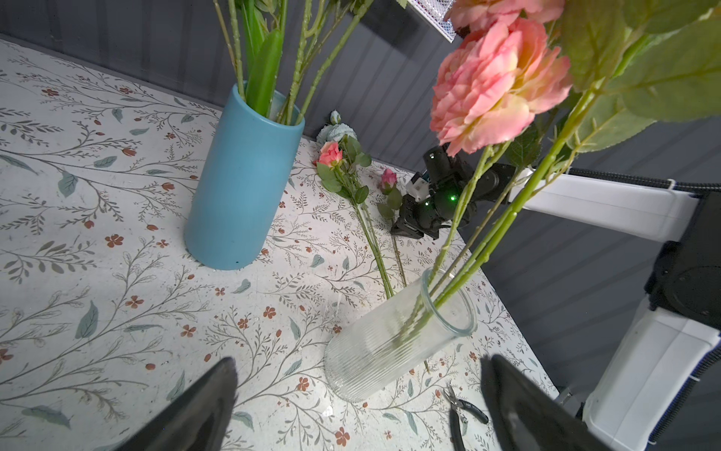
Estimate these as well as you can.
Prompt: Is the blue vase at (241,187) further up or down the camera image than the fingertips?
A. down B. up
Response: B

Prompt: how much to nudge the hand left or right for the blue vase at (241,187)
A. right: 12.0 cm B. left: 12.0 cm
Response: B

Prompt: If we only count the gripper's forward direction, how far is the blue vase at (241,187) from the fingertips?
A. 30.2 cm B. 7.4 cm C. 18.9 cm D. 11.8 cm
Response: C

